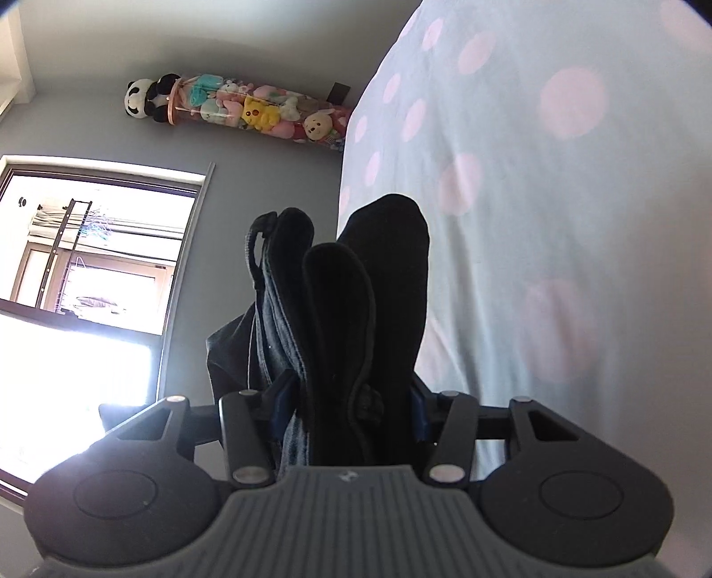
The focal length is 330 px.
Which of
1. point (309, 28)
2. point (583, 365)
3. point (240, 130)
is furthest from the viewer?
point (240, 130)

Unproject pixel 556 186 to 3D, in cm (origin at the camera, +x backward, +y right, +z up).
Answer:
(-22.5, 16.6, 9.4)

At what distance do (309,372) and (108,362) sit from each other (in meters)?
1.563

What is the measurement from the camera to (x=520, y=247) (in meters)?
0.256

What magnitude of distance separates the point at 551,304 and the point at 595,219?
73 mm

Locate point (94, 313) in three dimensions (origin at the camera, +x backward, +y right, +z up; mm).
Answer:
(-1520, -1557, -77)

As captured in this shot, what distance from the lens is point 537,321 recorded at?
227 mm

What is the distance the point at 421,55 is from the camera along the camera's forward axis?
47.8 cm

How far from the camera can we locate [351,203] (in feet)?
2.271

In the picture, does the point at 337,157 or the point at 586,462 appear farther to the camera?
the point at 337,157

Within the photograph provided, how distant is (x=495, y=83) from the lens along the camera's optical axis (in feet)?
0.975

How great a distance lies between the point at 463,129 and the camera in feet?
1.156

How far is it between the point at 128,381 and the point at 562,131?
1.634 m

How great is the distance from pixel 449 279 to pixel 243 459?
312 mm

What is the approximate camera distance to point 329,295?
121mm

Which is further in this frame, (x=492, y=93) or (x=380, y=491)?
(x=492, y=93)

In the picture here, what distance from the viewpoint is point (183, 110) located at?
1.324 metres
